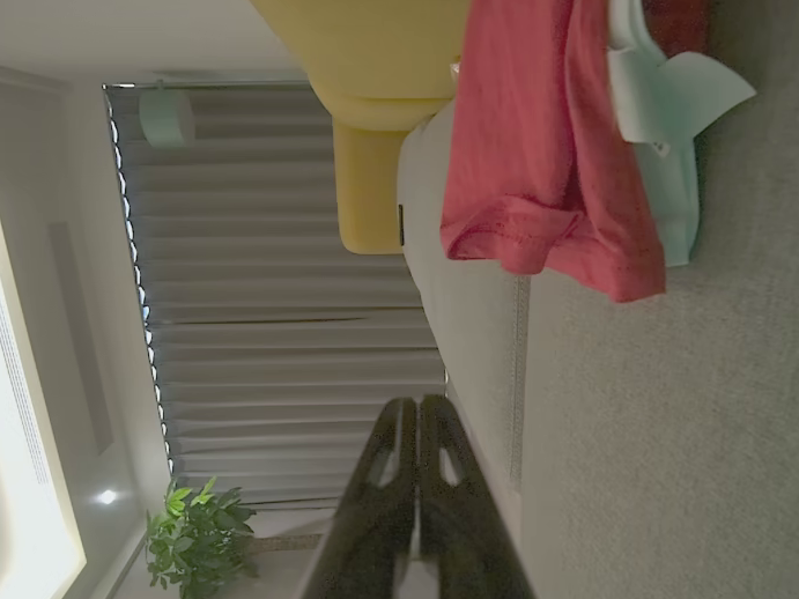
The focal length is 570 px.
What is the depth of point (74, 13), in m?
1.78
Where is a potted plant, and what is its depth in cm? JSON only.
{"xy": [198, 541], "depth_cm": 350.2}
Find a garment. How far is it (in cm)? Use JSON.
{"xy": [550, 138], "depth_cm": 18.9}
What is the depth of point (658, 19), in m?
0.17
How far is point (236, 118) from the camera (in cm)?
351.8
